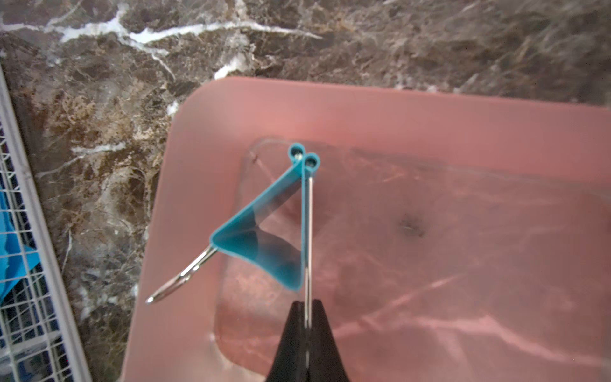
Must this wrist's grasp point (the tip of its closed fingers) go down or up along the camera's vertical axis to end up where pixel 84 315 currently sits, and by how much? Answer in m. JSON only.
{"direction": "down", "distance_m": 0.024}

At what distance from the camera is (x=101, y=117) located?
0.478ft

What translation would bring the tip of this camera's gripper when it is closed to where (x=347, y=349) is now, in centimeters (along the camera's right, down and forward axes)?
(2.0, 1.9, 0.6)

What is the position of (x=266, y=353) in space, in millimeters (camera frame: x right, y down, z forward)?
(-19, 77, 110)

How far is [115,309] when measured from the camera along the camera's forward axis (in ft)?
0.43

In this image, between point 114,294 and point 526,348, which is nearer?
point 526,348

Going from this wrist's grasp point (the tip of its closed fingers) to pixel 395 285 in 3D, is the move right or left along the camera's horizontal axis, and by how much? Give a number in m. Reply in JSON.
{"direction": "right", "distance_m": 0.042}

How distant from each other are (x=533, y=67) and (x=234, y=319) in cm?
18.1

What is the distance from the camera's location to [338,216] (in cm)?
10.7

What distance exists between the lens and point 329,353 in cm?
6.6

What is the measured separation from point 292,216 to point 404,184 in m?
0.06

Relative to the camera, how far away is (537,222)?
89mm

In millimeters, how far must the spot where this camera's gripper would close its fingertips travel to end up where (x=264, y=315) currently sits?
28

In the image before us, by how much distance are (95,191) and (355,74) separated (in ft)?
0.58

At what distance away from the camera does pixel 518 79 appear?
3.73 inches

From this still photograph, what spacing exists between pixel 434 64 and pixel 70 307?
0.25 metres

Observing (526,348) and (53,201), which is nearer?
(526,348)

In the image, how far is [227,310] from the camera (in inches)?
4.55

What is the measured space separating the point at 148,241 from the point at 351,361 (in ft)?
0.41

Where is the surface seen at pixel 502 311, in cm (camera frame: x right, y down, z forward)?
(8.4, 4.7, 9.0)

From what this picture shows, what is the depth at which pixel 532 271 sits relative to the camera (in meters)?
0.09

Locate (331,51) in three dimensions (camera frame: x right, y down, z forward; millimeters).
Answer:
(15, -70, 114)

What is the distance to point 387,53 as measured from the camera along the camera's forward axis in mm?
108

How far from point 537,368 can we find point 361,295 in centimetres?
7.2

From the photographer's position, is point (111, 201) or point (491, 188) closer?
point (491, 188)
